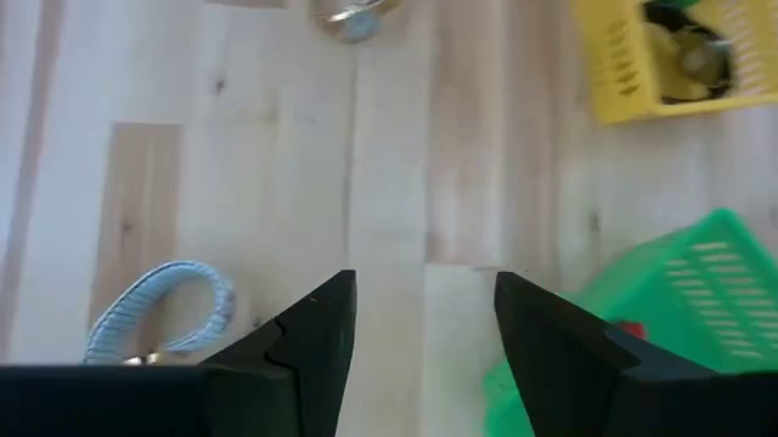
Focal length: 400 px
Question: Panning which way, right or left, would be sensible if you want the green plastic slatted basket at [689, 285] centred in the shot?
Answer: Right

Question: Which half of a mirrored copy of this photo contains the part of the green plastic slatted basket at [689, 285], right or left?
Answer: Left

